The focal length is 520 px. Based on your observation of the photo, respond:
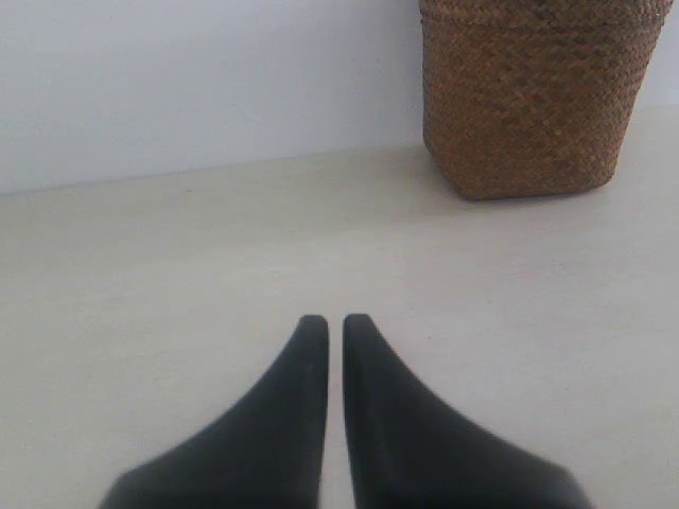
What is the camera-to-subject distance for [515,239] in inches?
19.55

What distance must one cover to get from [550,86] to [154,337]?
397 mm

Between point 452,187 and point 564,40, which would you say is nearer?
point 564,40

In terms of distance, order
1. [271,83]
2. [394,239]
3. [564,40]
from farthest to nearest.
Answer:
1. [271,83]
2. [394,239]
3. [564,40]

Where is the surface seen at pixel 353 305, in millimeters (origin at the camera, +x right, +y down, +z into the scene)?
(13, 62, 430)

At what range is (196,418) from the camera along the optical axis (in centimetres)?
34.5

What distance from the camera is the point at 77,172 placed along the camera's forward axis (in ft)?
2.172

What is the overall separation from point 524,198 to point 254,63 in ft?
1.131

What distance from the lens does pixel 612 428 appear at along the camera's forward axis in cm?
31.6

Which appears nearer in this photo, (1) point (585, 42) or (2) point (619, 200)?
(1) point (585, 42)

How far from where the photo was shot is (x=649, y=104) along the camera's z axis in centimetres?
73.9

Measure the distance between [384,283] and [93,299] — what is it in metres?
0.256

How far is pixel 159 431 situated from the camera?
0.339m

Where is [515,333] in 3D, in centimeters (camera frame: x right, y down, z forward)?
(13.2, 7.6, 39.0)

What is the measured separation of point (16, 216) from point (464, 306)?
0.511 meters

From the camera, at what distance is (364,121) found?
0.681m

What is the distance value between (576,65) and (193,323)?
0.387 meters

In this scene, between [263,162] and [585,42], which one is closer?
[585,42]

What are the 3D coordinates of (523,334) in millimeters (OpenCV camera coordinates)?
(138, 77, 388)

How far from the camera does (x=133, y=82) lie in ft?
1.997

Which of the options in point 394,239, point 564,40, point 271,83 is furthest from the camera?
point 271,83

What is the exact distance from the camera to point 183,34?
1.931 feet

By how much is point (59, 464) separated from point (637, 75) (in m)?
0.549
